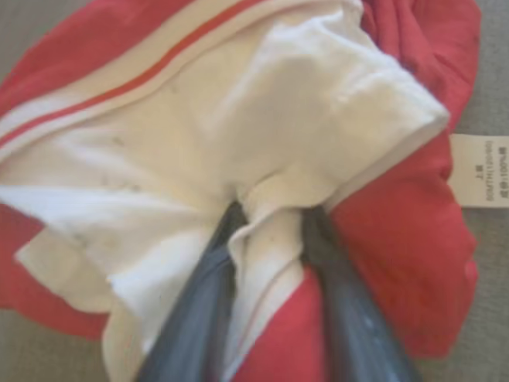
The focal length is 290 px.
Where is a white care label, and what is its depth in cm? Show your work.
Position in the image: (486, 171)
Edge pixels: (487, 207), (488, 136)
Size in pixels = sqrt((488 - 487)**2 + (207 - 136)**2) = 71 px
Actual size ~ 2.6 cm
Depth = focal length * actual size / size in pixels = 290 * 2.6 / 71 = 10.6 cm
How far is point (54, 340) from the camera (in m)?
0.114
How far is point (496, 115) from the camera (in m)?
0.105
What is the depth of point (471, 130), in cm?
10.5
